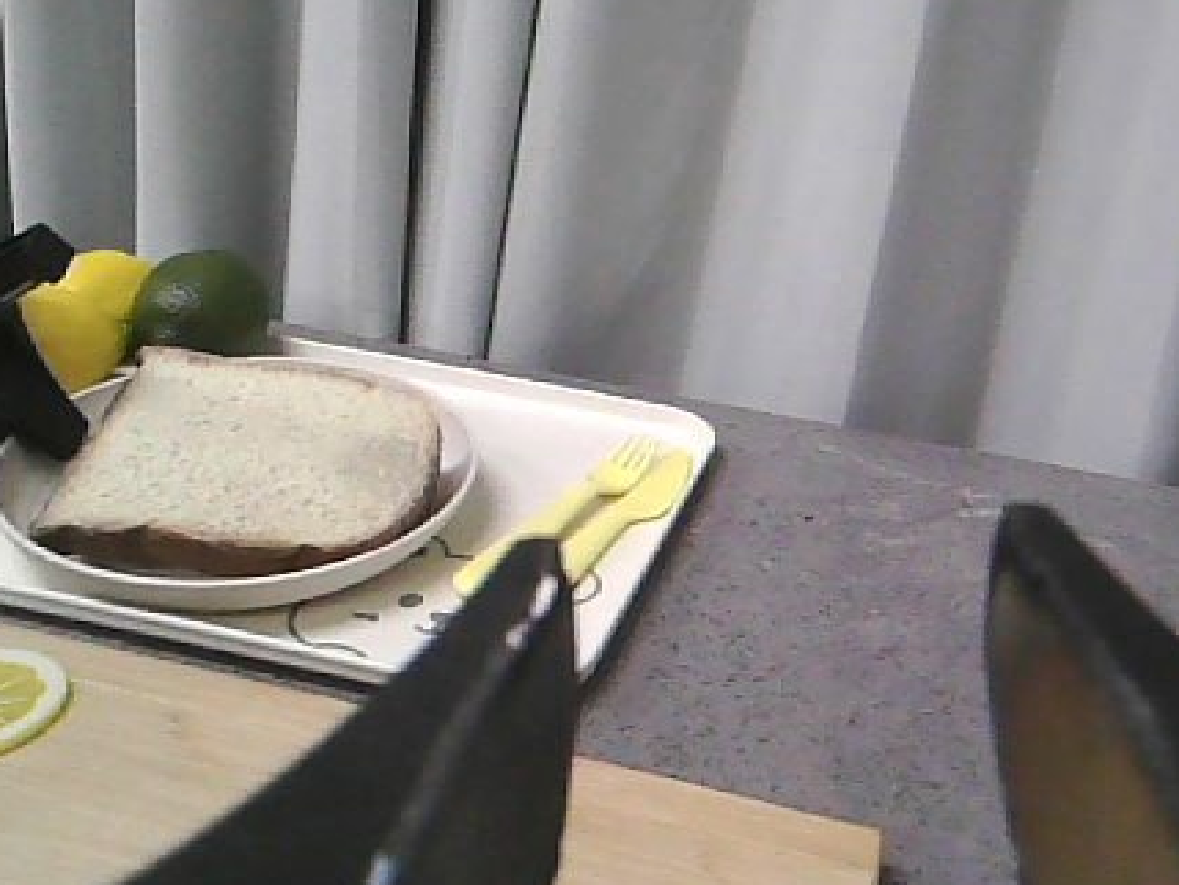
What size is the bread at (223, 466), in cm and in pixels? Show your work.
True size ≈ 14.2 cm
Edges: (80, 449), (435, 493)
Size in pixels = √((435 - 80)² + (493 - 449)²) = 358 px
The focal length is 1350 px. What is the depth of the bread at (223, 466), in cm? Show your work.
Distance = focal length · true size / size in pixels = 1350 · 14.2 / 358 = 53.5 cm
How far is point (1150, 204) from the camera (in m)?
0.74
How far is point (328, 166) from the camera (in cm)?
78.7
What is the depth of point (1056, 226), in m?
0.77
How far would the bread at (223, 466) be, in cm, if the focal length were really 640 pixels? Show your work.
Distance = focal length · true size / size in pixels = 640 · 14.2 / 358 = 25.4 cm
